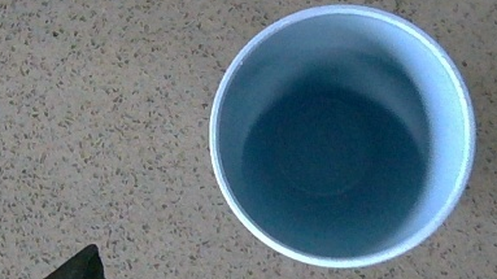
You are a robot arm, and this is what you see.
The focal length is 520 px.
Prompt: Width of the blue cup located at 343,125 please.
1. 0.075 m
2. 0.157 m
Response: 1

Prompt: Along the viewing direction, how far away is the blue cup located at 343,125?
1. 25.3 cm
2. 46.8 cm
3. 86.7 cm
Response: 1

